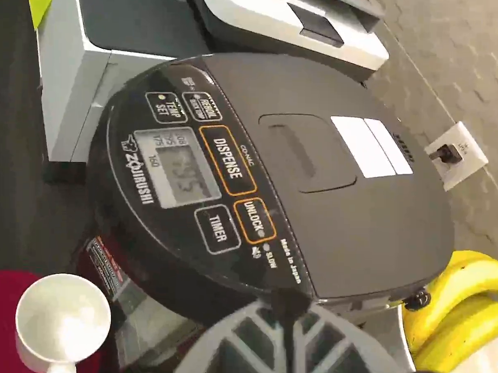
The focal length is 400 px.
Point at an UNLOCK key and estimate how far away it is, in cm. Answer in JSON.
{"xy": [253, 222], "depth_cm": 19.6}
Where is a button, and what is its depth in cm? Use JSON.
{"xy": [228, 160], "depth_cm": 20.8}
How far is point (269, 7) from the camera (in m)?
0.40
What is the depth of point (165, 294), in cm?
18.6
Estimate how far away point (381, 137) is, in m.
0.31
